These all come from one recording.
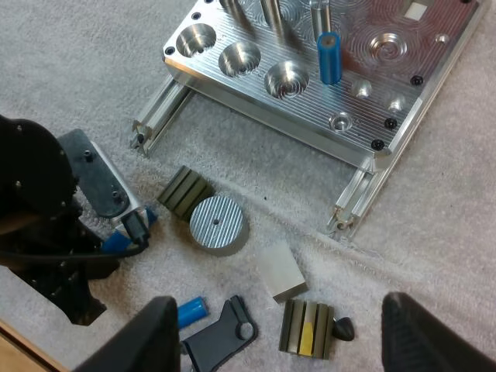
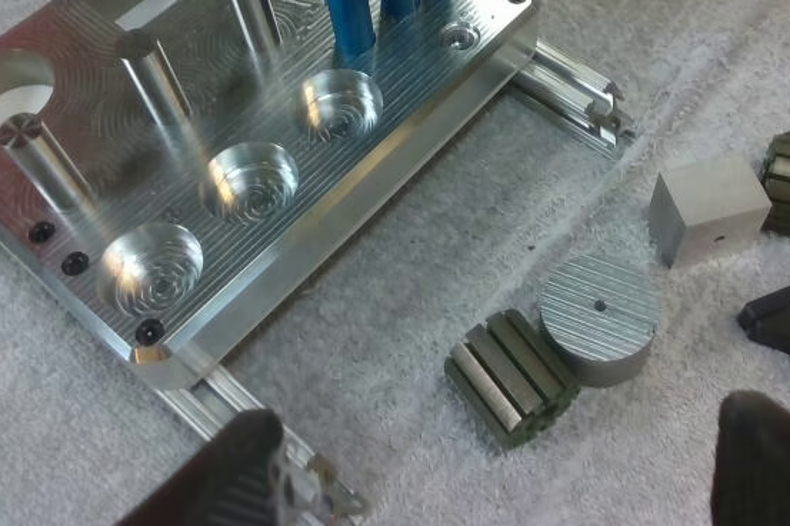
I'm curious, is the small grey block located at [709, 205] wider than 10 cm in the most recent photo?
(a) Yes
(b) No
b
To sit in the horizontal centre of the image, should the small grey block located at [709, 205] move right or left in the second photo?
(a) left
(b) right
a
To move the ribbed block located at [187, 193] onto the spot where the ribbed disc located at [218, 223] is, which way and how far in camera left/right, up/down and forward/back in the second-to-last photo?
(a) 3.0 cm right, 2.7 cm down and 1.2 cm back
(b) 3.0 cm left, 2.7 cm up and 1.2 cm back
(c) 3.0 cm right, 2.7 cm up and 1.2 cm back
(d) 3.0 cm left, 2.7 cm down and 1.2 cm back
a
